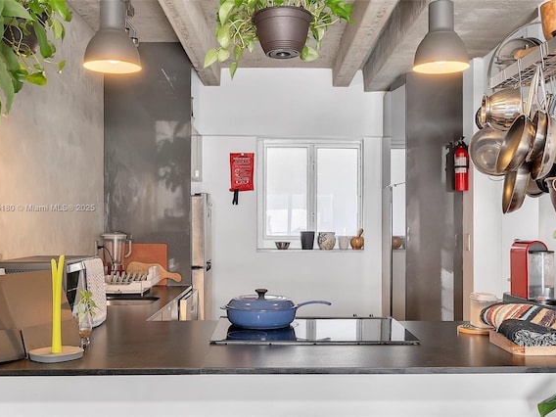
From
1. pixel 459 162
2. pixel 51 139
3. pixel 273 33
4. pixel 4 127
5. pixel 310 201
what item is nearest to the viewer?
pixel 273 33

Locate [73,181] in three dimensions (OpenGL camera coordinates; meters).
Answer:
(-1.45, 0.19, -4.49)

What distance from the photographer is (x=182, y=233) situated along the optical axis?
532 cm

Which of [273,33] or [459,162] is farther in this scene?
[459,162]

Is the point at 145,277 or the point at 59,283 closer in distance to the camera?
the point at 59,283

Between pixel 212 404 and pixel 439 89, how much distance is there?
3953 millimetres

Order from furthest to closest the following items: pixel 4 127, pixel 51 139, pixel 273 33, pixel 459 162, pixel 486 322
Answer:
pixel 459 162 → pixel 51 139 → pixel 4 127 → pixel 486 322 → pixel 273 33

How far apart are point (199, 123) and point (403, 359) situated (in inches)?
170

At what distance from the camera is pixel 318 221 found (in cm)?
647

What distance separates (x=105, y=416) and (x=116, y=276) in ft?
7.88

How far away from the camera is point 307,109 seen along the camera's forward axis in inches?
246

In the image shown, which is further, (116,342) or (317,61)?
(317,61)

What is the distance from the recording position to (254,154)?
248 inches

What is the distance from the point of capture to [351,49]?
4.69 m

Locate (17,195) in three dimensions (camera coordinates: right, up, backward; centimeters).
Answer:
(-145, 7, -351)

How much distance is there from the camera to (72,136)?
447 centimetres

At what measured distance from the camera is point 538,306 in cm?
252

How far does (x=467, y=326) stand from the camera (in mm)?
2779

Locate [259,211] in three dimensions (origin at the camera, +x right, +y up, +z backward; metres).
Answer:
(-0.18, -0.03, -6.40)

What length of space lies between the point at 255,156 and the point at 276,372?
4367mm

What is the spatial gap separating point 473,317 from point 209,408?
1231mm

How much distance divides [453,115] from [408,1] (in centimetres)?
164

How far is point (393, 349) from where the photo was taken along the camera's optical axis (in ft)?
7.85
